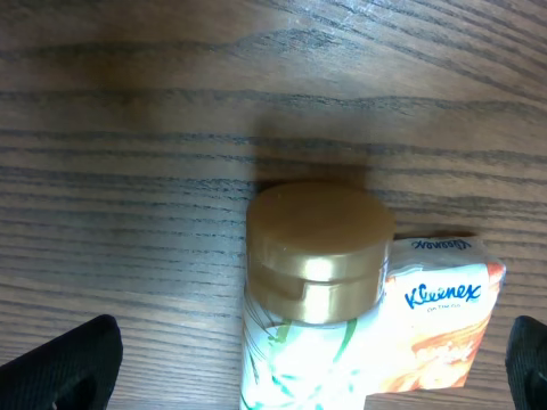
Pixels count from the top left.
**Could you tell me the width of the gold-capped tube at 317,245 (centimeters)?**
4.5

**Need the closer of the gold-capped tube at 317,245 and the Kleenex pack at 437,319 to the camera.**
gold-capped tube

